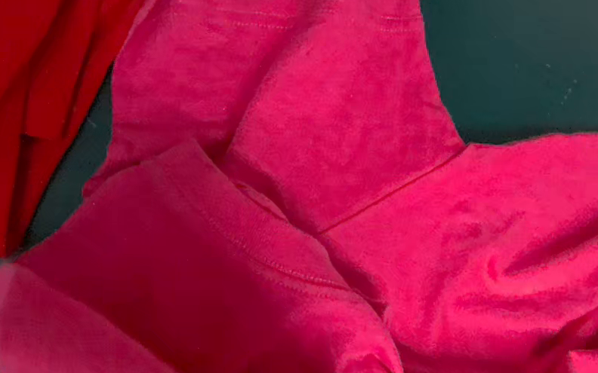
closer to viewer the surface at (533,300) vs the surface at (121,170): The surface at (121,170).
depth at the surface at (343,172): 281 millimetres.
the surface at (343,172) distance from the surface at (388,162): 27 millimetres.
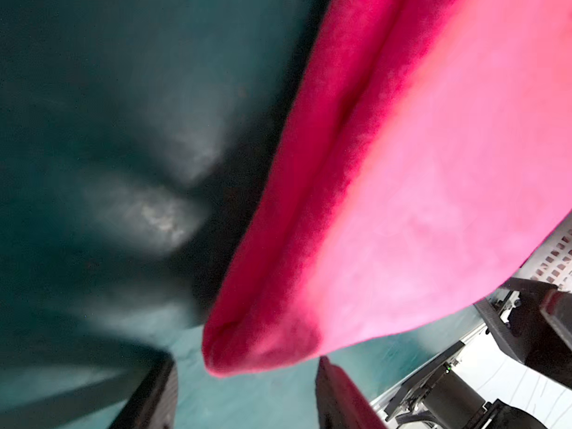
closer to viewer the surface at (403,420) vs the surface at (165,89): The surface at (165,89).
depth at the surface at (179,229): 68 millimetres.
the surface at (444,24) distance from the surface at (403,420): 491 millimetres.
